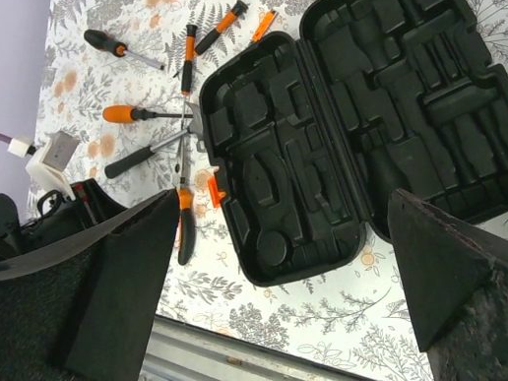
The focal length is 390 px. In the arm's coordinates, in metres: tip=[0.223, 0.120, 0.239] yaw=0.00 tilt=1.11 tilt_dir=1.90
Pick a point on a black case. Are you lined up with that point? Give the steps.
Black case: pixel (389, 99)
Spot straight below the gripper: (426, 200)
Offset right in the image ≈ -0.022 m
Offset up in the image ≈ 0.090 m
Image right, in the arm's axes = (cos(yaw), sin(yaw)) = (cos(0.00), sin(0.00)) = (1.000, 0.000)
Image up, in the arm's axes = (-sin(yaw), cos(yaw)) = (0.000, 1.000)
Move = offset right × image right + offset up × image up = -0.022 × (1.000, 0.000) + 0.090 × (0.000, 1.000) = (-0.022, 0.090) m
New position = tip + move = (0.223, 0.120) + (-0.022, 0.090) = (0.201, 0.210) m
Length of the move = √((-0.022)² + 0.090²) = 0.093 m
Lined up (within 0.02 m)? 0.093 ≥ 0.02, so no
